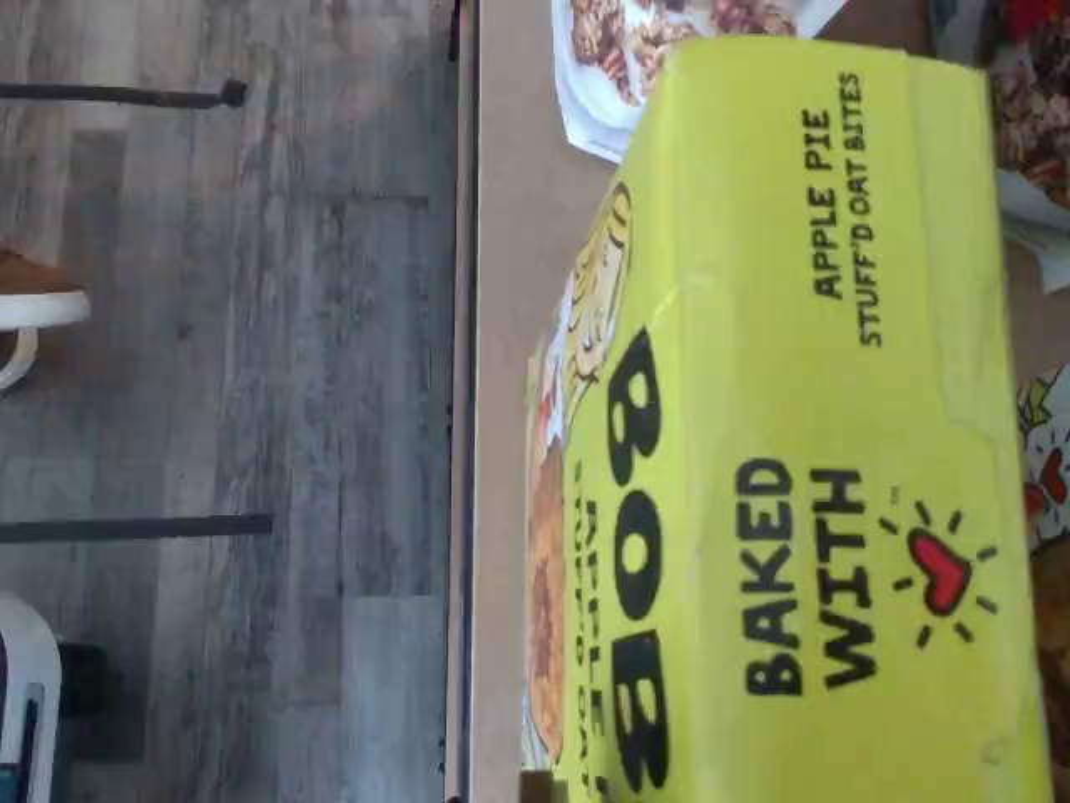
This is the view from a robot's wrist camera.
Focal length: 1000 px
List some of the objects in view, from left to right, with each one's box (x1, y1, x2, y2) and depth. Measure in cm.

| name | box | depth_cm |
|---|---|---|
| brown shoe | [0, 251, 90, 331] | 83.2 |
| yellow-green snack box | [523, 37, 1050, 803] | 12.4 |

